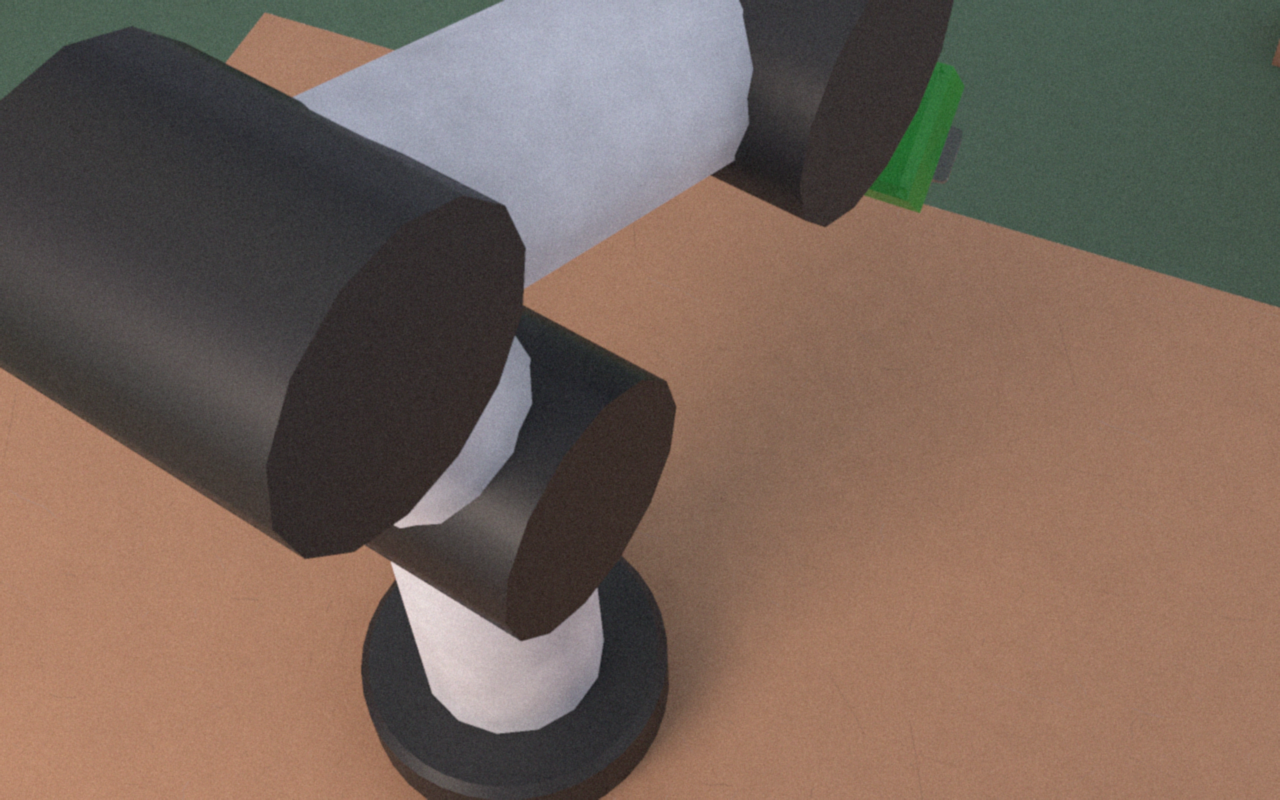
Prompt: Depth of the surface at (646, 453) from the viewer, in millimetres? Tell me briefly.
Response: 599 mm, roughly.

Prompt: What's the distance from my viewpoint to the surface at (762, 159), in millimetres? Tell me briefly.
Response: Somewhere near 537 mm.

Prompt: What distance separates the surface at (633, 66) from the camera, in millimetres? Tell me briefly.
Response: 491 mm, roughly.

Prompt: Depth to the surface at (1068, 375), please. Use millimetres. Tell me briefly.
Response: 845 mm.

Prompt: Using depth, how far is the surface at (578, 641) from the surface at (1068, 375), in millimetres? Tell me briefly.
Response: Looks like 305 mm.

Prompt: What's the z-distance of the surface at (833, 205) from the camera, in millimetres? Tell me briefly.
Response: The surface at (833, 205) sits about 572 mm away.

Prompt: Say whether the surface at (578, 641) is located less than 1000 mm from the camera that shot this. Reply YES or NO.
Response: YES

